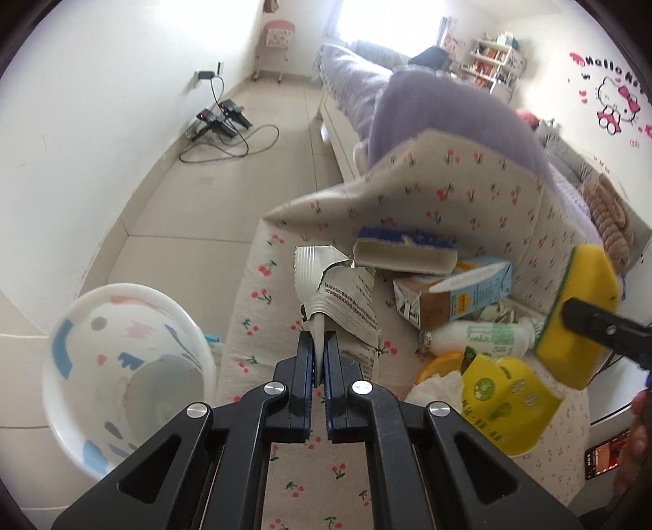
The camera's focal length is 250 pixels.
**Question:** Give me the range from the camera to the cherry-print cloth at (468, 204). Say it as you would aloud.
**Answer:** Two hundred three millimetres

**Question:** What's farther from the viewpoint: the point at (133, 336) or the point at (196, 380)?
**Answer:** The point at (196, 380)

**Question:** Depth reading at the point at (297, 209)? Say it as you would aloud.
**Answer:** Two hundred fifty-five millimetres

